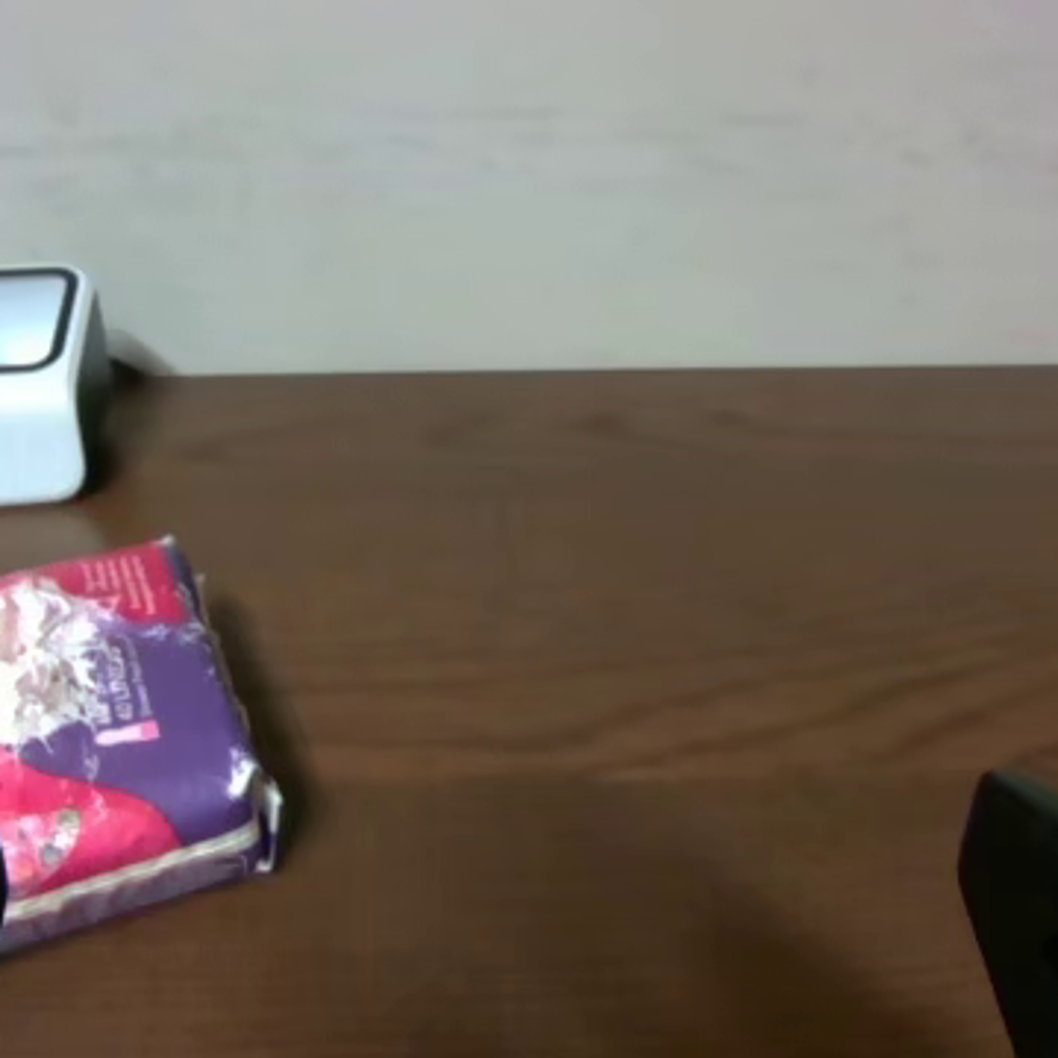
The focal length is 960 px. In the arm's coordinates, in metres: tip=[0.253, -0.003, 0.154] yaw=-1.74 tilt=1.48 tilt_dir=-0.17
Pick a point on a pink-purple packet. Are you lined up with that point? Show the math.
Pink-purple packet: at (16, 733)
Where the gripper would land if lowered vertically: below the image
Offset right in the image ≈ -0.122 m
Offset up in the image ≈ 0.126 m
Image right, in the arm's axes = (cos(yaw), sin(yaw)) = (cos(-1.74), sin(-1.74)) = (-0.168, -0.986)
Image up, in the arm's axes = (-sin(yaw), cos(yaw)) = (0.986, -0.168)
Move = offset right * image right + offset up * image up = -0.122 * (-0.168, -0.986) + 0.126 * (0.986, -0.168) = (0.145, 0.099) m
New position = tip + move = (0.253, -0.003) + (0.145, 0.099) = (0.398, 0.096) m
Distance to move = sqrt(0.145^2 + 0.099^2) = 0.176 m
Lined up (within 0.02 m)? 0.176 >= 0.02, so no
